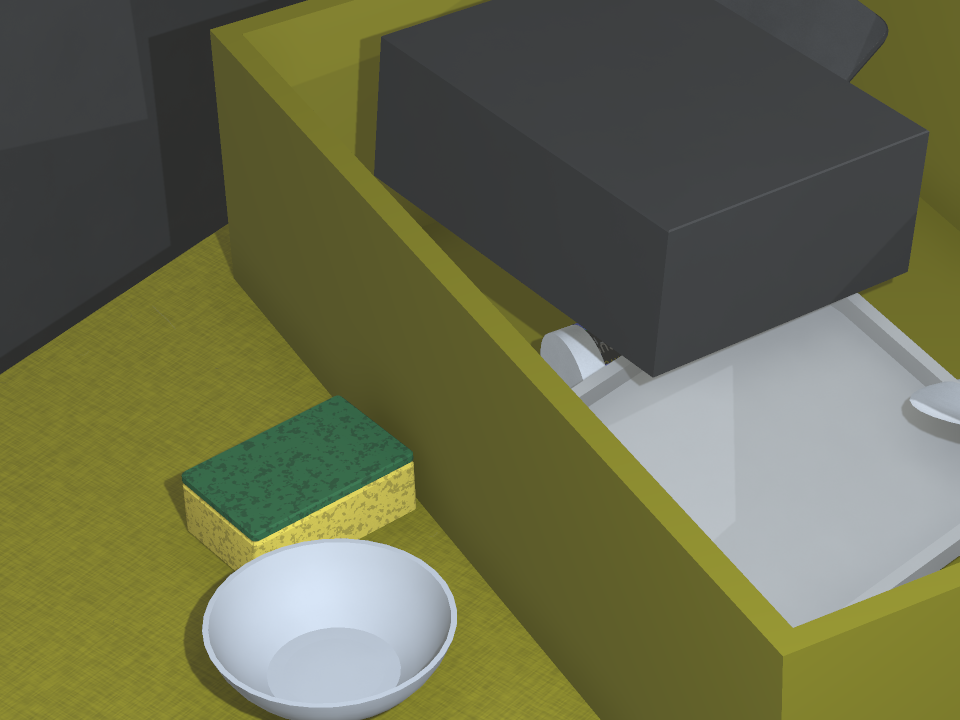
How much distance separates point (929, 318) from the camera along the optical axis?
6.457 ft

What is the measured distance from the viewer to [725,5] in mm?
1946

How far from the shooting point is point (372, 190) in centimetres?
179.4

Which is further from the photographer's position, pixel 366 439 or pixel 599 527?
pixel 366 439

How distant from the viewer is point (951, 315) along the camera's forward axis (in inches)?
77.55

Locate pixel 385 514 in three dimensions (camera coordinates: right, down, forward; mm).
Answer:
(-50, 82, 1836)

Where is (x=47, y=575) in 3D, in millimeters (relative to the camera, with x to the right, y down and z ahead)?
(-227, 113, 1820)

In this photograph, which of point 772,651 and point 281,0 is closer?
point 772,651

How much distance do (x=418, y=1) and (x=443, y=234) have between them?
0.154 meters

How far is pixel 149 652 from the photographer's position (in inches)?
69.65

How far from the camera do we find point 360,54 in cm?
196.9

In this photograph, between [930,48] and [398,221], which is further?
[930,48]

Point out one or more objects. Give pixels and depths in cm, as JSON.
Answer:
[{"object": "box", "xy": [649, 166], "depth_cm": 178.0}]

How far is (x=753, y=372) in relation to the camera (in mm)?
1849

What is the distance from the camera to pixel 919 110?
203.3 cm

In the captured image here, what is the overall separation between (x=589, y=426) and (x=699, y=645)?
0.401ft

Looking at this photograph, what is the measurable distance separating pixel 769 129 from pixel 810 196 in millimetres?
50

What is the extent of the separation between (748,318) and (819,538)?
4.75 inches
